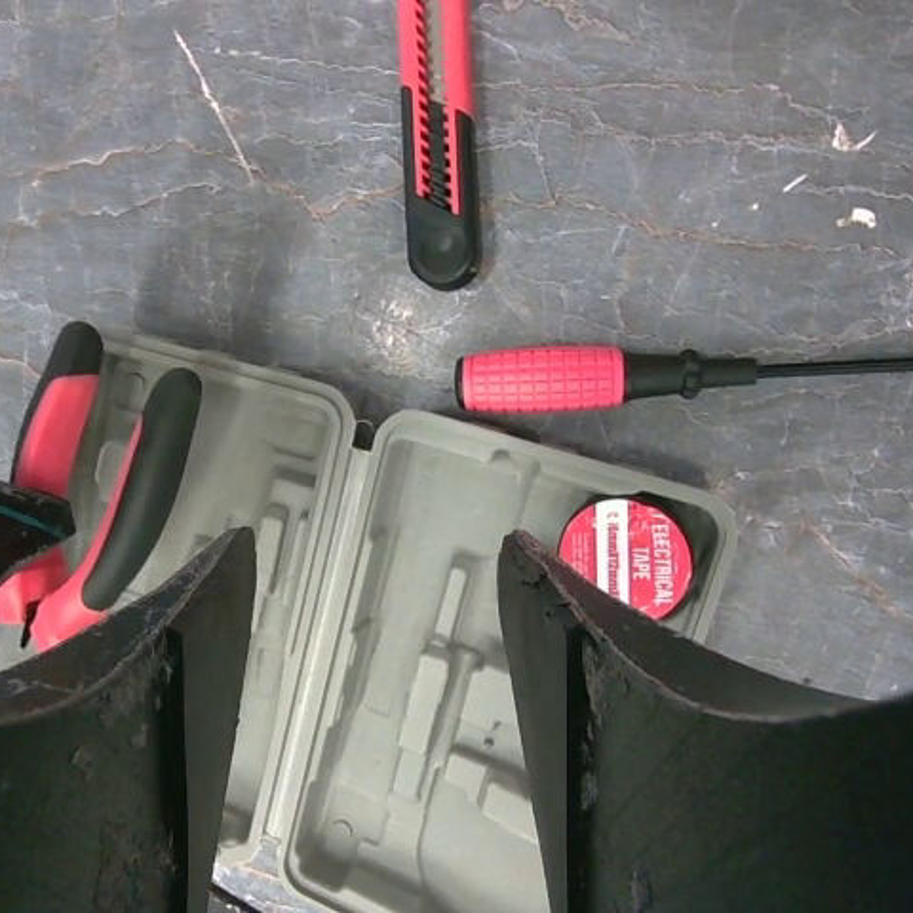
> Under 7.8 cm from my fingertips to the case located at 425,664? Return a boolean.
false
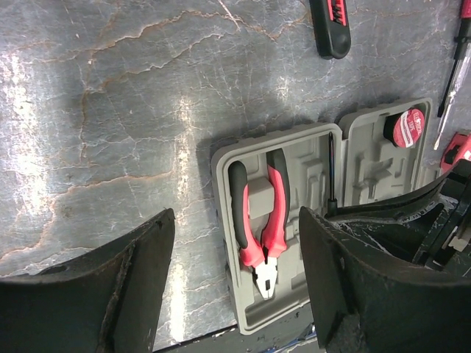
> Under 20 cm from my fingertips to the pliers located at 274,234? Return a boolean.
true
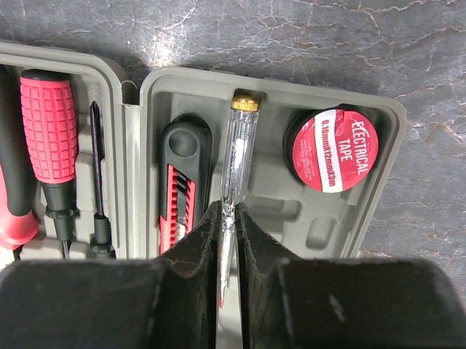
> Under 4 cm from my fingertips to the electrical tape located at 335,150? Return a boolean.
false
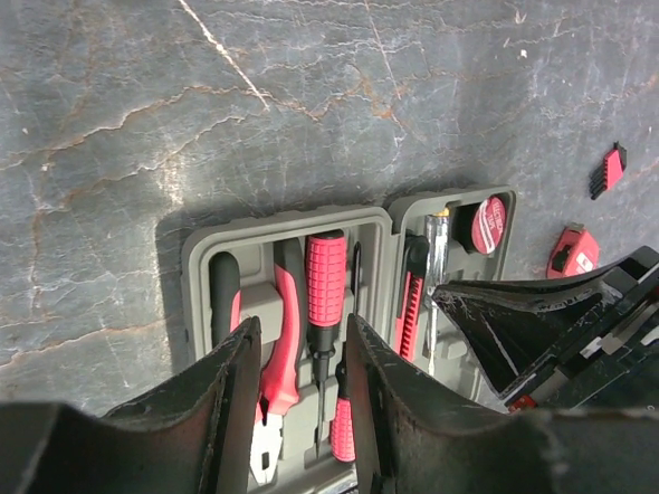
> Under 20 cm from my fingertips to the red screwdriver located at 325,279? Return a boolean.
true
